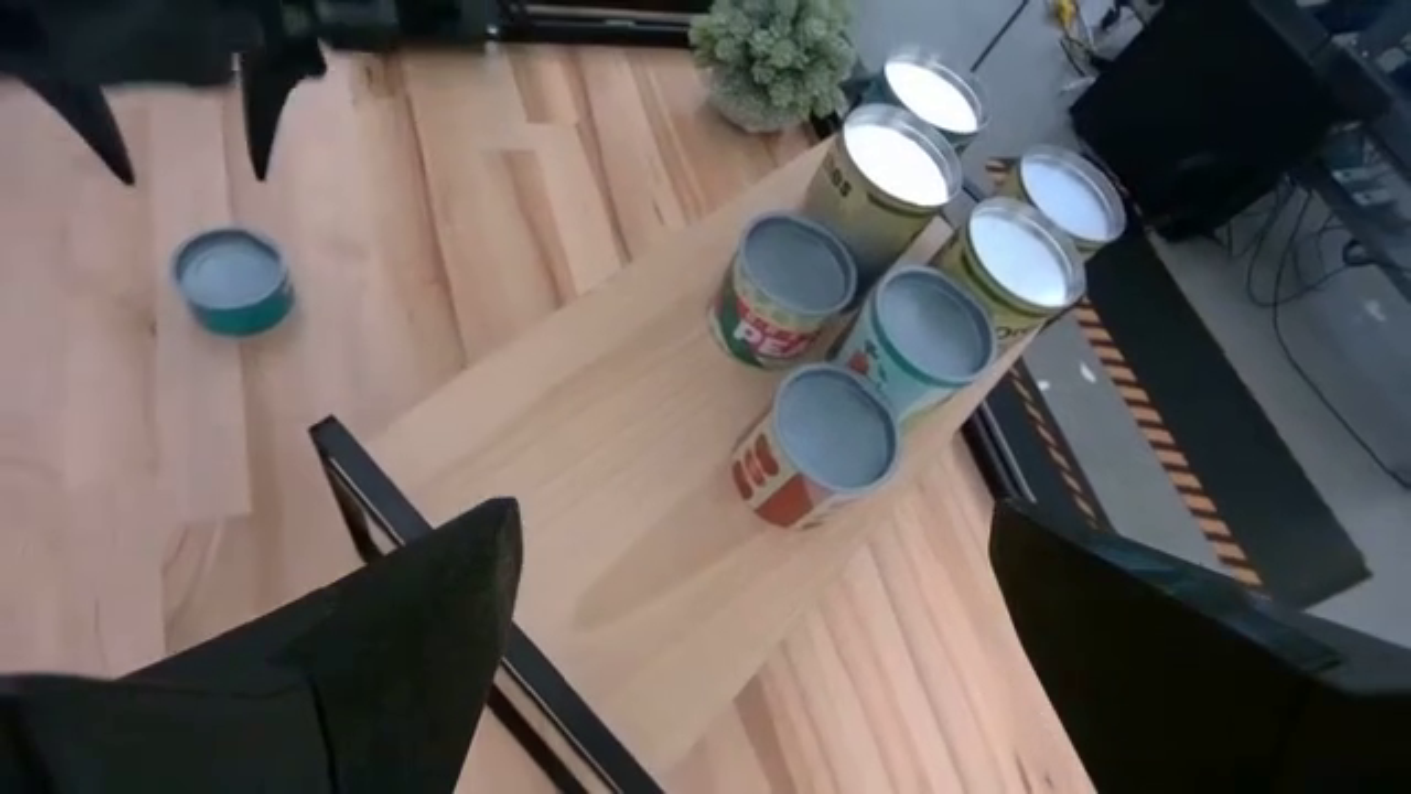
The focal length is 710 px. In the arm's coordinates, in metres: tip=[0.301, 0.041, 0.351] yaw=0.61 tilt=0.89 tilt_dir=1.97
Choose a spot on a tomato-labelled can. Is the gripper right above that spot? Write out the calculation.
Tomato-labelled can: at (816, 455)
Where the gripper would land: (589, 692)
Gap right in the image: about 0.089 m
Gap up in the image: about 0.098 m
Image right, in the arm's axes = (cos(yaw), sin(yaw)) = (cos(0.61), sin(0.61)) = (0.820, 0.573)
Image up, in the arm's axes = (-sin(yaw), cos(yaw)) = (-0.573, 0.820)
Move = gap right * image right + gap up * image up = 0.089 * (0.820, 0.573) + 0.098 * (-0.573, 0.820) = (0.017, 0.131) m
Goal = tip + move = (0.301, 0.041) + (0.017, 0.131) = (0.318, 0.172) m
Distance to move = sqrt(0.017^2 + 0.131^2) = 0.132 m
Lined up (within 0.02 m)? 0.132 >= 0.02, so no
